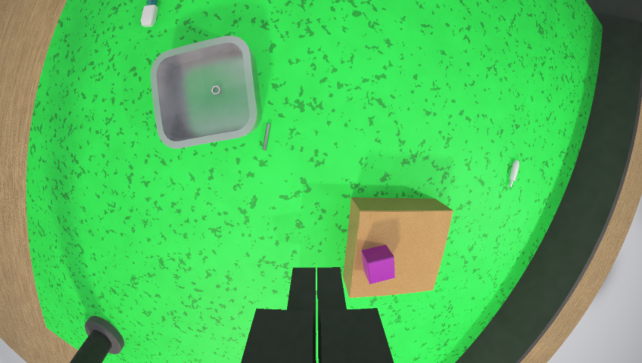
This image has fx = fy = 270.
Which direction, left or right, aligns the end effector with the plug at (149, 13)? Reply in plain English. The plug at (149, 13)? left.
Would a 2 in advance of the TCP along its approach vector fall short of the cube at (378, 264)? Answer yes or no. yes
Is the gripper more to the left than the cube at (378, 264) is? Answer yes or no. yes
In which lateral direction, left or right, does the tray at (194, 97) sit relative to the gripper? Reply in plain English. Hmm, left.
How far are the tips of the gripper jaws from the point at (275, 118), in inches? Reply in plain English. 8.2 in away.
how far ahead along the gripper direction is the plug at (149, 13)
Answer in inches. Reply in plain English. It's 6.1 in.
